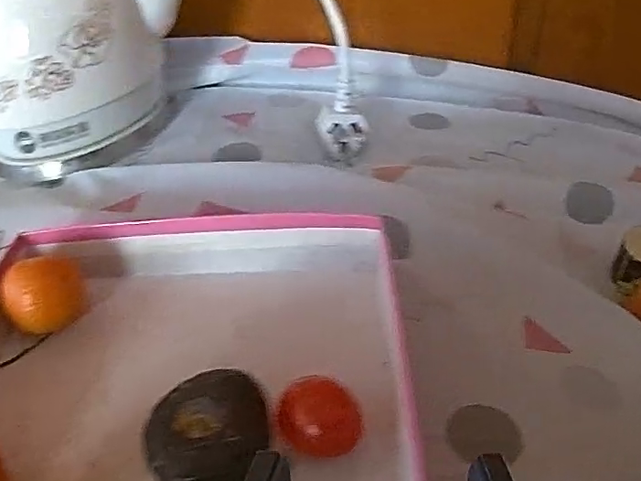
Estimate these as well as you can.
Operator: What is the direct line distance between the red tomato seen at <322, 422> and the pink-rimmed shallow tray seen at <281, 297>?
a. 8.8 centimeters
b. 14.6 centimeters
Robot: a
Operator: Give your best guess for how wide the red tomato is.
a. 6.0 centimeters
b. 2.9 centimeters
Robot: b
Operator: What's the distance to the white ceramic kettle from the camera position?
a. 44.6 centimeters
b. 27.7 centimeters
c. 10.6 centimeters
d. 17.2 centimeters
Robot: b
